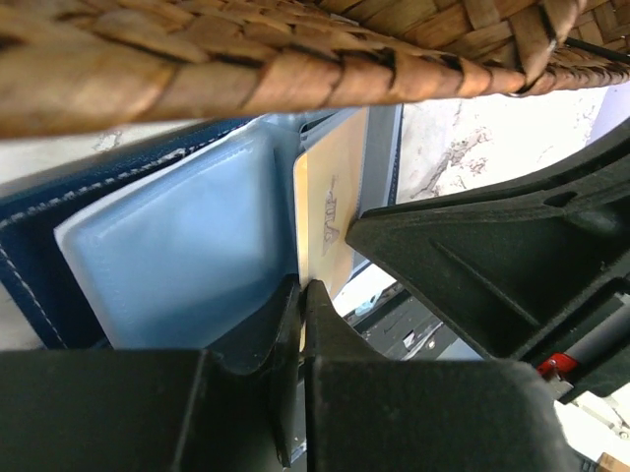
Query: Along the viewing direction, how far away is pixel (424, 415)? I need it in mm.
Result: It's about 30 millimeters away.
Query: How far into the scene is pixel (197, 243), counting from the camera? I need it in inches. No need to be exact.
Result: Estimated at 5 inches.
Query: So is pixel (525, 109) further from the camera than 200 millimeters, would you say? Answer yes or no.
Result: yes
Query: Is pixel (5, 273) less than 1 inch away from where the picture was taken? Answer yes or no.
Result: no
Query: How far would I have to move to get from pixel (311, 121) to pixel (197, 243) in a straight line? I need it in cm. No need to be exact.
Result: Around 5 centimeters, point to point.
